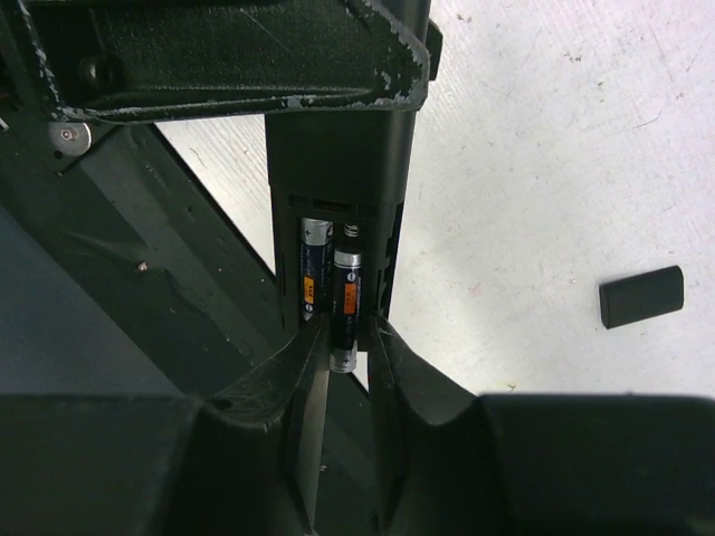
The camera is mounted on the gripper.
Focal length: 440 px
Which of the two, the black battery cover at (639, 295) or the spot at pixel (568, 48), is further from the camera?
It would be the black battery cover at (639, 295).
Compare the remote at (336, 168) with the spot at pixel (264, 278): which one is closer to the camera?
The remote at (336, 168) is closer to the camera.
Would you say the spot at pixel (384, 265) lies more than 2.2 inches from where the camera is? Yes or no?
Yes.
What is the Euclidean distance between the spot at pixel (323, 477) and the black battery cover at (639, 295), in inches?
Close to 12.7 inches.
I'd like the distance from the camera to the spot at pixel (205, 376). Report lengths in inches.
Maybe 15.1 inches.
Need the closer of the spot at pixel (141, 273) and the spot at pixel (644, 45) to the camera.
The spot at pixel (644, 45) is closer.
